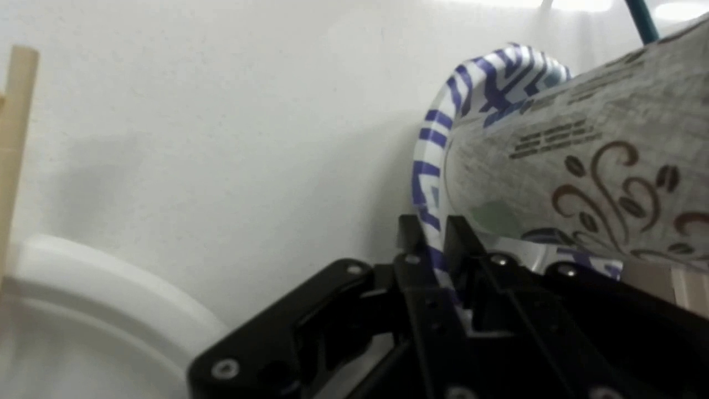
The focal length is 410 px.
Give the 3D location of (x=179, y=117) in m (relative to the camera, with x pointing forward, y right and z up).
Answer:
(0.141, -0.062, 0.029)

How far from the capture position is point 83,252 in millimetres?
112

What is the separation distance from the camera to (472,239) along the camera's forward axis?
0.142m

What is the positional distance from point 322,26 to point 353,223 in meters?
0.084

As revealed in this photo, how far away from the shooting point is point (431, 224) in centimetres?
15.3

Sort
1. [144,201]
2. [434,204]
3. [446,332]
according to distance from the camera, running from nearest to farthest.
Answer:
[446,332]
[144,201]
[434,204]

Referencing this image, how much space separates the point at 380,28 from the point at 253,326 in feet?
0.479

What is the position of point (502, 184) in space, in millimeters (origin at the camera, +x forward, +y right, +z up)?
(176, 63, 7)

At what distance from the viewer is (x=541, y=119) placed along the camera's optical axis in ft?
0.521

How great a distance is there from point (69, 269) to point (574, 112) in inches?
6.54

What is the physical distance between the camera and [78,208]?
125 millimetres

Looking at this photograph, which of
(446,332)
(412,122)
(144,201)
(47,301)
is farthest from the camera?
(412,122)

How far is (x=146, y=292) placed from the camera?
118 millimetres

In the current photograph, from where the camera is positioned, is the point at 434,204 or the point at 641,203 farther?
the point at 434,204

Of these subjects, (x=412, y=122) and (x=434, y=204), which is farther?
(x=412, y=122)

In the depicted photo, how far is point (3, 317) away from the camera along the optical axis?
0.107 m

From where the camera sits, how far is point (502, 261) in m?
0.128

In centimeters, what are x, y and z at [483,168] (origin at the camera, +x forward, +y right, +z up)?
(18.5, 5.7, 1.5)

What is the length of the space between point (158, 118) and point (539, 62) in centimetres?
16.8

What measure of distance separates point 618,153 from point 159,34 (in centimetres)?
15.6

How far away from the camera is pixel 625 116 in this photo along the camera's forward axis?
12.7cm

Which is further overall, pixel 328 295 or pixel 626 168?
pixel 626 168

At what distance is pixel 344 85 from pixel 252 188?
61 millimetres
